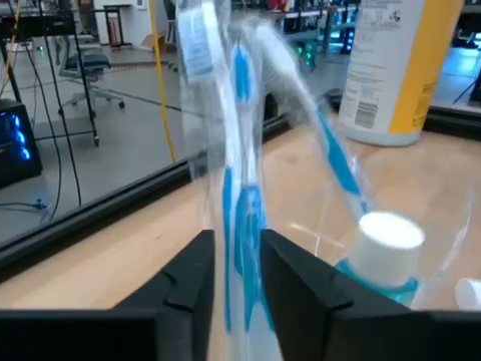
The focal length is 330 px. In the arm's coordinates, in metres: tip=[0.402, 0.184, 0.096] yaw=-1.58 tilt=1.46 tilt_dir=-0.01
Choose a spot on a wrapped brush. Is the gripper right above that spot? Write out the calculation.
Wrapped brush: at (234, 191)
Where the gripper would land: (232, 290)
Offset right in the picture: about 0.001 m
Offset up in the picture: about 0.019 m
Picture right, in the arm's axes = (cos(yaw), sin(yaw)) = (cos(-1.58), sin(-1.58)) = (-0.009, -1.000)
Picture up, in the arm's axes = (-sin(yaw), cos(yaw)) = (1.000, -0.009)
Move = offset right * picture right + offset up * picture up = 0.001 * (-0.009, -1.000) + 0.019 * (1.000, -0.009) = (0.019, -0.001) m
Target = tip + move = (0.402, 0.184) + (0.019, -0.001) = (0.421, 0.183) m
Length of the move = sqrt(0.019^2 + (-0.001)^2) = 0.019 m
Lined up (within 0.02 m)? 0.019 < 0.02, so yes
